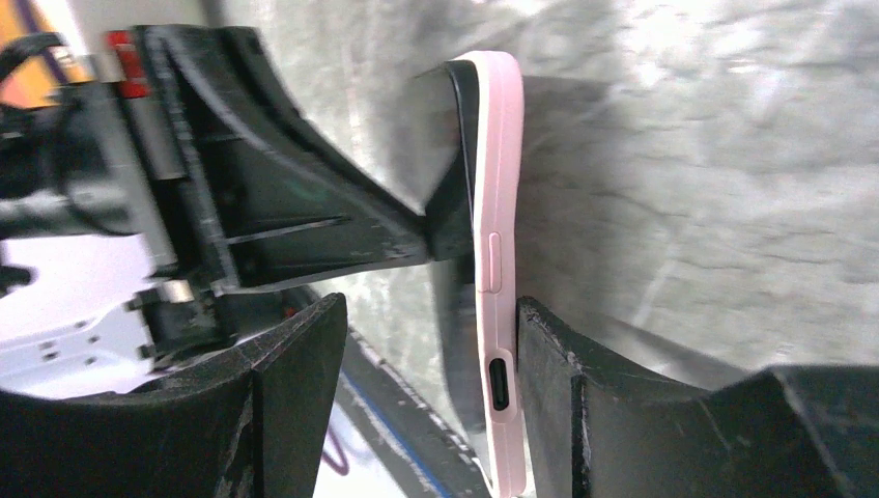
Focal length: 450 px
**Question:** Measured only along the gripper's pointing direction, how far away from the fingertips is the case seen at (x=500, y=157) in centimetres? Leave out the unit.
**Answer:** 1.7

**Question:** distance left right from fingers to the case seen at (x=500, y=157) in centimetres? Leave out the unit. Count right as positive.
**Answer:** 2.0

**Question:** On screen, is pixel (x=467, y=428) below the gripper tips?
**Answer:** yes

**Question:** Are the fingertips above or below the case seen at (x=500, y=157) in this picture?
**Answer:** below

